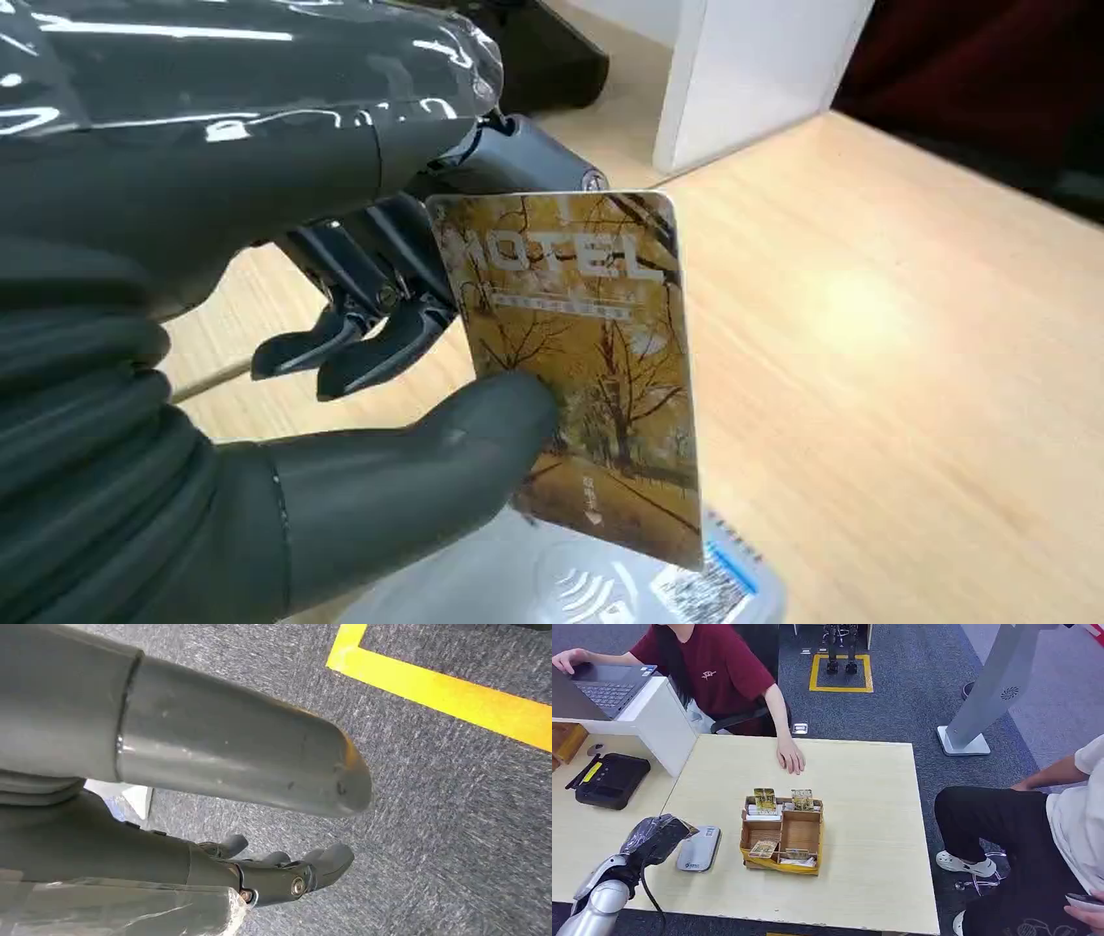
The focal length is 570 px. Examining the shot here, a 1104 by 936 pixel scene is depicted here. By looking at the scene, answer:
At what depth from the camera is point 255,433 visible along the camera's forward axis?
0.216 meters

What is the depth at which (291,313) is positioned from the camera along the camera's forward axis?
0.859ft

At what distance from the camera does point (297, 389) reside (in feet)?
0.756
